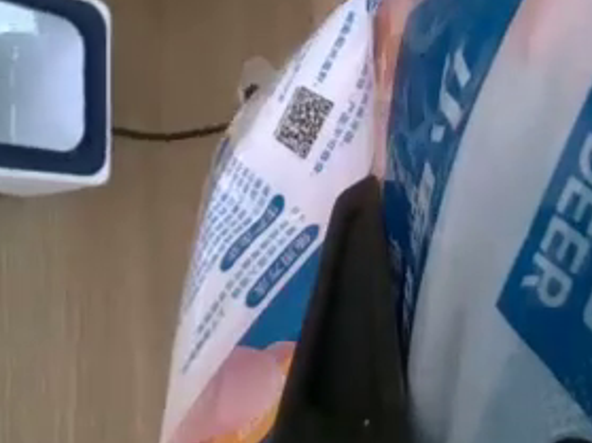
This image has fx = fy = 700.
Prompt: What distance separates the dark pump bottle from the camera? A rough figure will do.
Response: I can't find the dark pump bottle in this picture.

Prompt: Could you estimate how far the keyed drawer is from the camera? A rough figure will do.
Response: I'd need a view that shows the keyed drawer, and this one doesn't.

Prompt: What's the z-distance of the small square code from the camera? A rough figure will do.
Response: Depth: 0.13 m.

